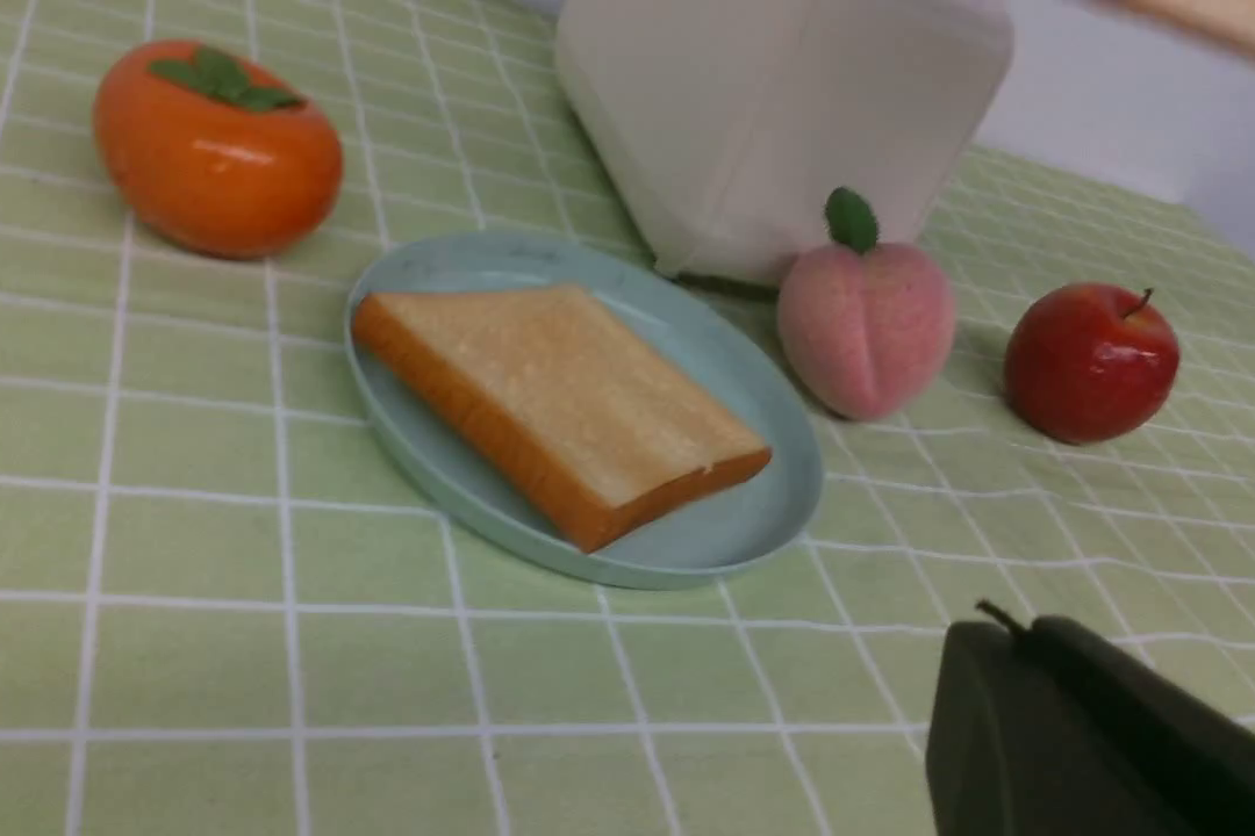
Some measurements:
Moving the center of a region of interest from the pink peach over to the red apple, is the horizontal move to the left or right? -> right
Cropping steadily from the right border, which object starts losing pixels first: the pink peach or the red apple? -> the red apple
